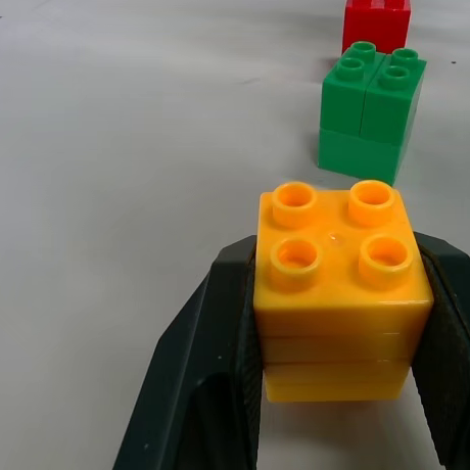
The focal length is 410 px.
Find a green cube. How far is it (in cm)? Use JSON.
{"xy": [353, 72], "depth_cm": 13.9}
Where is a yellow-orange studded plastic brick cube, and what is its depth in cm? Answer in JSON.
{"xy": [339, 271], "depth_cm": 7.6}
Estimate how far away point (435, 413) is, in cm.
7.5
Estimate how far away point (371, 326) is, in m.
0.074
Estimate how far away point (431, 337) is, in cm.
7.4
